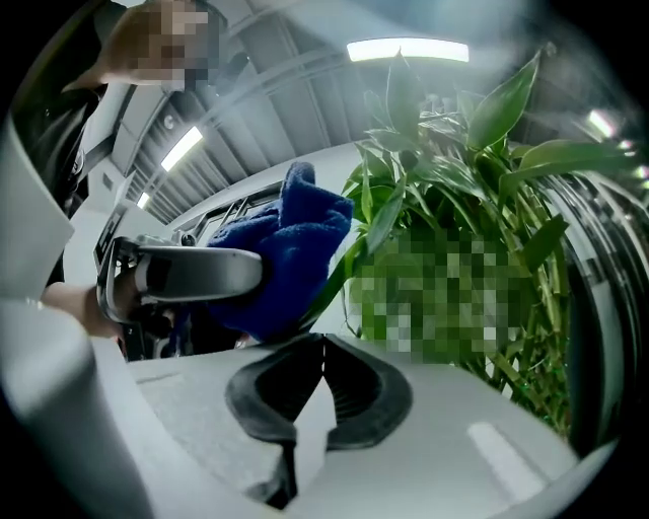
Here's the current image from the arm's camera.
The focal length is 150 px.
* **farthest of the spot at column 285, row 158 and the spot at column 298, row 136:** The spot at column 285, row 158.
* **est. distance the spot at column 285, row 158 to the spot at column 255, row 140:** 0.5 m.
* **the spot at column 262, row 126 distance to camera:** 1.6 m.
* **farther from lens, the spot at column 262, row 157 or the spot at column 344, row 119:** The spot at column 262, row 157.
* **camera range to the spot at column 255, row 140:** 1.7 m.
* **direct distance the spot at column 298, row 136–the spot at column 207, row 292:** 2.4 m.
